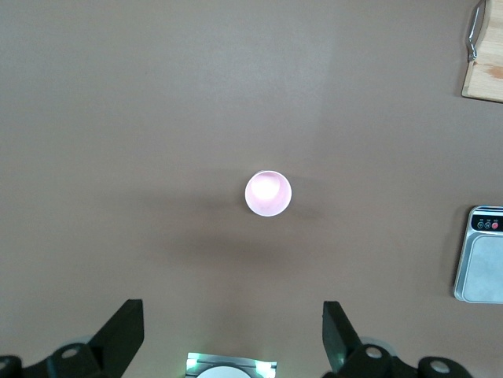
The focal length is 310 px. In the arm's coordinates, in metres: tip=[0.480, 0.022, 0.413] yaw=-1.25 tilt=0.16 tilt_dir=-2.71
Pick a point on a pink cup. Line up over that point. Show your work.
Pink cup: at (268, 192)
Going straight down, the gripper lands at: (244, 171)
Error right in the picture ≈ 0.045 m
Error up in the picture ≈ -0.040 m
Picture right, in the arm's axes = (cos(yaw), sin(yaw)) = (cos(-1.25), sin(-1.25)) = (0.315, -0.949)
Picture up, in the arm's axes = (-sin(yaw), cos(yaw)) = (0.949, 0.315)
Move = error right × picture right + error up × picture up = 0.045 × (0.315, -0.949) + (-0.040) × (0.949, 0.315) = (-0.024, -0.055) m
Target = tip + move = (0.480, 0.022) + (-0.024, -0.055) = (0.456, -0.033) m
Distance to move = √((-0.024)² + (-0.055)²) = 0.060 m
Lined up before the move (within 0.02 m)? 0.060 ≥ 0.02, so no
